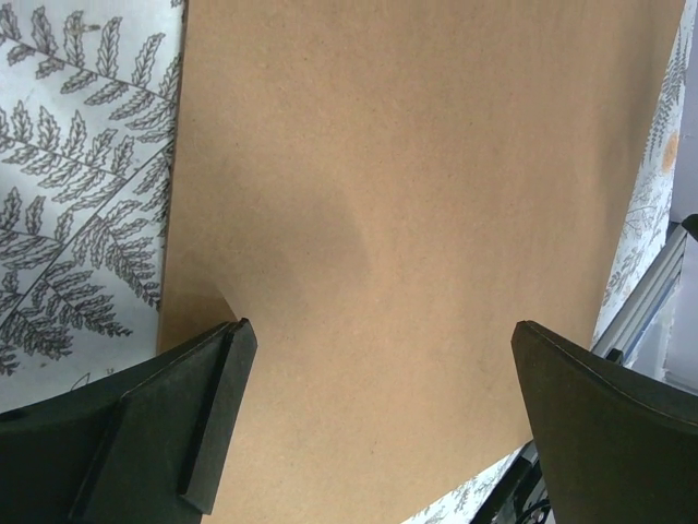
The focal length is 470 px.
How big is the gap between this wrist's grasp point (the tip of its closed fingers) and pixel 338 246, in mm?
41

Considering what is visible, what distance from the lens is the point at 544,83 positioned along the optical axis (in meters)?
0.24

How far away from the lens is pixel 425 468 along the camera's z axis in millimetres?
268

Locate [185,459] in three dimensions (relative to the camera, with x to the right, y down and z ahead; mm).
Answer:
(-36, 44, 106)

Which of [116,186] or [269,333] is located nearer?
[116,186]

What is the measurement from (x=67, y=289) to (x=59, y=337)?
13mm

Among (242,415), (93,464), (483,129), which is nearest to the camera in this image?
(93,464)

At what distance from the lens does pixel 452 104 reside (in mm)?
197

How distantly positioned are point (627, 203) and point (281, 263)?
1.111 feet

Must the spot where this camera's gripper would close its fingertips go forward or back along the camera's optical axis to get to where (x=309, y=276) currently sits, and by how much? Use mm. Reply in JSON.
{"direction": "forward", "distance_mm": 23}

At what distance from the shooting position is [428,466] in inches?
10.59

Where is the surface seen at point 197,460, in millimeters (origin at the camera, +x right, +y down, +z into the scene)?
(-35, 46, 111)

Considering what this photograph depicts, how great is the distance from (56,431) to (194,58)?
3.82 inches

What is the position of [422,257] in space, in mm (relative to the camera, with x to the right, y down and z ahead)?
(34, -2, 212)

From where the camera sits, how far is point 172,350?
0.12m

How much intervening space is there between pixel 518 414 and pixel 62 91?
0.34 meters

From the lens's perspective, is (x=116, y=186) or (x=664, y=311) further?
(x=664, y=311)

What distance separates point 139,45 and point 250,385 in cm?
10.9

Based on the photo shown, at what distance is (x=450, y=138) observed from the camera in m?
0.20

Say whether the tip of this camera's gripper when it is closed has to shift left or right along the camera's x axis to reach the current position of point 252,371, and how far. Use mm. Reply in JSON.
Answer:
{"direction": "left", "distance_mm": 43}

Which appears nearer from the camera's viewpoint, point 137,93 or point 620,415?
point 620,415

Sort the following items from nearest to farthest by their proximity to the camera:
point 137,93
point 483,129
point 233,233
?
point 137,93
point 233,233
point 483,129

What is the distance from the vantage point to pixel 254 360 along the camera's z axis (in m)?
0.17

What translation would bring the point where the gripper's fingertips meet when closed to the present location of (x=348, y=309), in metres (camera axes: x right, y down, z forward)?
(-0.010, -0.001, 0.041)

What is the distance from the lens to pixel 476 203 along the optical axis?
0.23 meters

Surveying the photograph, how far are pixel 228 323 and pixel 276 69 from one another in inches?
3.04

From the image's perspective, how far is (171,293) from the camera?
0.458 ft
